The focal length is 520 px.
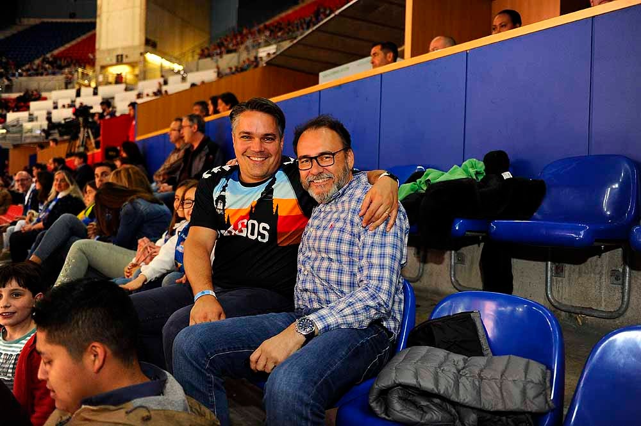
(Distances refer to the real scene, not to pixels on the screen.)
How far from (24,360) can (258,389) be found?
3.01 feet

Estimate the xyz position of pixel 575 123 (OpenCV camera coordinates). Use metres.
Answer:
(1.20, -0.42, 2.43)

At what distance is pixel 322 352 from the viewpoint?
1.23 metres

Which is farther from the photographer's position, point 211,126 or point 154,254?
point 211,126

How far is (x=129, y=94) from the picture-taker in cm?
1642

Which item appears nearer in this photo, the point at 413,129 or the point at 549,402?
the point at 549,402

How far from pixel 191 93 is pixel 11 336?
6.82 m

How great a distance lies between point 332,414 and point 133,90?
57.2ft

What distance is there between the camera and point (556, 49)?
8.20ft

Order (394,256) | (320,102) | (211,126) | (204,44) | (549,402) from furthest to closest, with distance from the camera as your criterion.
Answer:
(204,44) > (211,126) > (320,102) > (394,256) > (549,402)

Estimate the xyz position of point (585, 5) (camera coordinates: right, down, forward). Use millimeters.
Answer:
(2403, -1883, 4695)

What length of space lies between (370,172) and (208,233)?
22.9 inches

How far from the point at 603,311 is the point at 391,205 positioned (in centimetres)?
154

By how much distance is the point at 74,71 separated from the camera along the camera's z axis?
20.5 metres

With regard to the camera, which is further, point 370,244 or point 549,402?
point 370,244

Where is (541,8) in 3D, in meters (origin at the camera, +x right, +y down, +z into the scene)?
(1.97, -1.83, 4.63)

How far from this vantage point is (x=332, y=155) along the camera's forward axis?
1539 millimetres

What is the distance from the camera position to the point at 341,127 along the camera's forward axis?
5.12 ft

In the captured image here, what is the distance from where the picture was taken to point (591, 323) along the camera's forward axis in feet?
7.95

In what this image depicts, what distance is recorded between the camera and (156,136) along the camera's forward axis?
7.12m

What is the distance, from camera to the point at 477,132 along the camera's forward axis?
9.46 feet

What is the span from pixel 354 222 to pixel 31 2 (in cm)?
2888

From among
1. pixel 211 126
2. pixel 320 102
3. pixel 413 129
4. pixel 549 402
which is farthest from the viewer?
pixel 211 126
